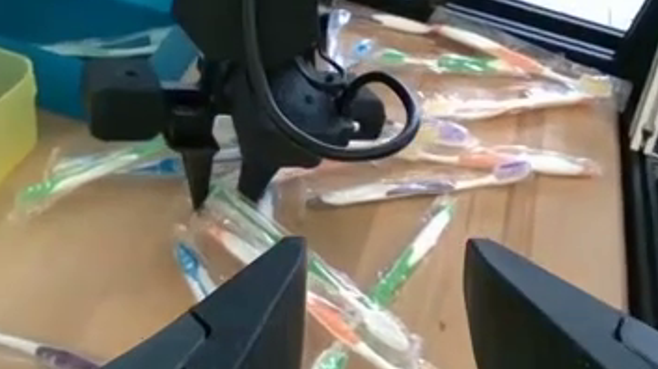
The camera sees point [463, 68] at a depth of 58.1 centimetres.
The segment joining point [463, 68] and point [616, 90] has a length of 14.6 centimetres.
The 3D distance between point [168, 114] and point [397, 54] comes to 29.2 centimetres.
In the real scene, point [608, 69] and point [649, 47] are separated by 4.5 centimetres, point to point.
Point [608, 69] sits 61.0 centimetres from the camera.
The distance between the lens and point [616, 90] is 57.1 centimetres.
